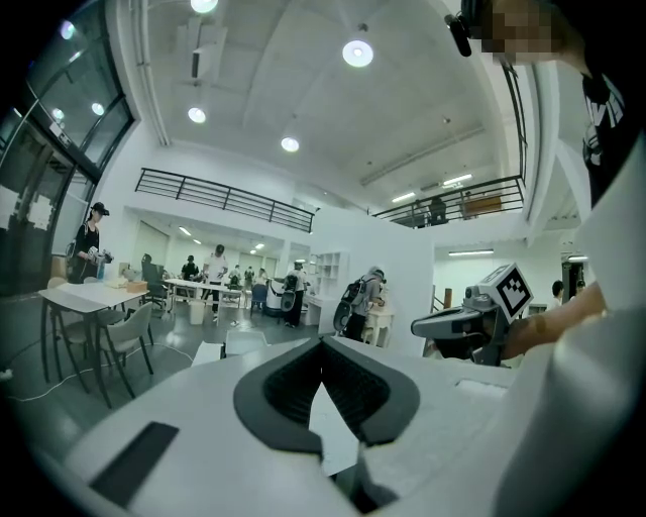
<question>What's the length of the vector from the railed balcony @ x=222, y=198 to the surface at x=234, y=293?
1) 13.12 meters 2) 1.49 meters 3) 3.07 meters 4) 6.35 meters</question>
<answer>3)</answer>
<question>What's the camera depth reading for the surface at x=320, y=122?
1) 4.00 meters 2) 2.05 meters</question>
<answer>1)</answer>
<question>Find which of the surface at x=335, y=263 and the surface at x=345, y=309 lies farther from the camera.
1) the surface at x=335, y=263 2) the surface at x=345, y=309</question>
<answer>1)</answer>
